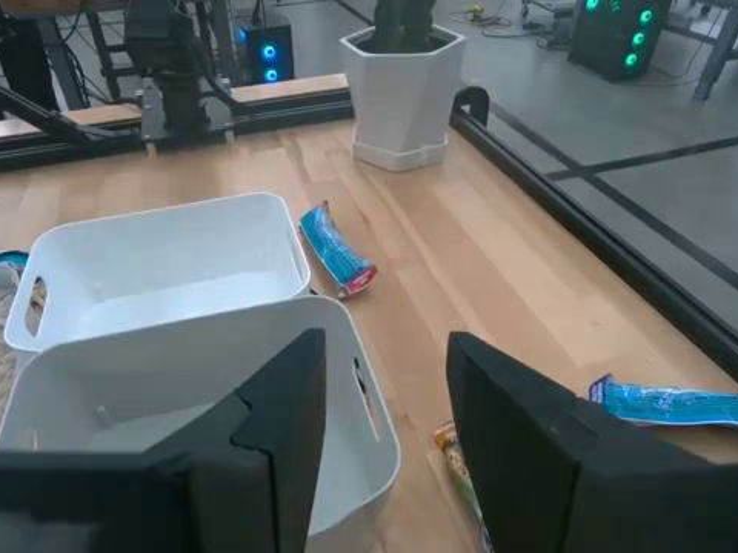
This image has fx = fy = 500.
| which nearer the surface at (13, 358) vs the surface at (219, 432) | The surface at (219, 432). |
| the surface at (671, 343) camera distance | 41.4 centimetres. |
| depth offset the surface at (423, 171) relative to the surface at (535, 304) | 18.5 centimetres. |
